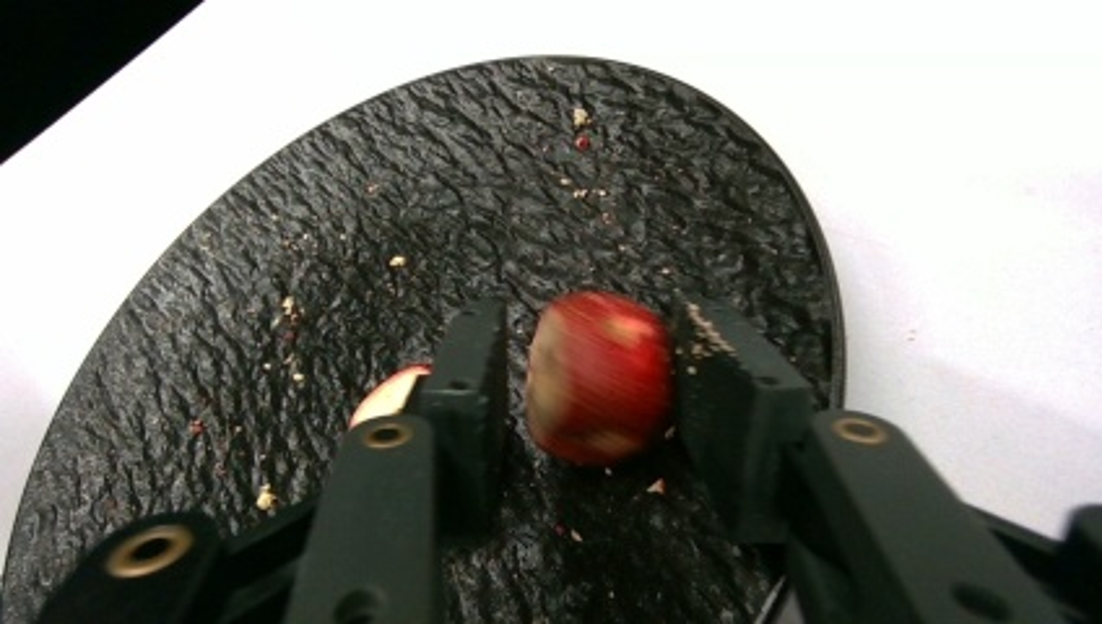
how wide the blurred red fruit is? Answer: Approx. 2.4 cm
Estimate the camera's range to the blurred red fruit. Answer: Approx. 8.7 cm
